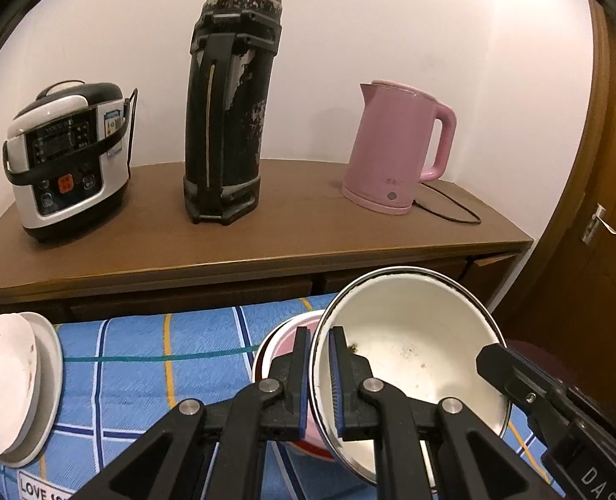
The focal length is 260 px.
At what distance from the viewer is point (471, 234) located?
0.458 metres

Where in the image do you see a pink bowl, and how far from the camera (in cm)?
(287, 339), 18.2 cm

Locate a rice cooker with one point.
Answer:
[68,159]

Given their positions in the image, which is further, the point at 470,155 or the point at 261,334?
the point at 470,155

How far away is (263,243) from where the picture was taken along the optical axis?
305 millimetres

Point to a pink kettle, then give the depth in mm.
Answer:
(394, 147), 393 mm

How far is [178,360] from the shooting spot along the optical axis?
20.5cm

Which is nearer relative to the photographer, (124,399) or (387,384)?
(387,384)

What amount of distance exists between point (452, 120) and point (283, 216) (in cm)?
36.6

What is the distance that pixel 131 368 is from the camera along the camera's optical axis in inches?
7.15

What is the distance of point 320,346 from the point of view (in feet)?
0.317

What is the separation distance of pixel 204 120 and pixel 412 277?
0.833ft

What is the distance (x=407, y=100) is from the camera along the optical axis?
1.144 ft

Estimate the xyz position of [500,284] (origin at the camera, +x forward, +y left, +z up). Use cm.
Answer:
(67.8, -63.9, -10.2)

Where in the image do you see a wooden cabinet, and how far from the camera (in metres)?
(297, 226), 0.352 metres

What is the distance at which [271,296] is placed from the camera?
0.317 meters

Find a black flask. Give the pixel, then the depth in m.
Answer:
(228, 117), 0.258 m

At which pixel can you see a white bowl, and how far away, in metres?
(415, 348), 0.133 metres

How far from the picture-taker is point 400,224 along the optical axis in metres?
0.419

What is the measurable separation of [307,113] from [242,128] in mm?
359

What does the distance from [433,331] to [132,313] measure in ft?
1.019

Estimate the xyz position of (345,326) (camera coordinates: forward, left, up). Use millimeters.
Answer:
(123, -19, -38)
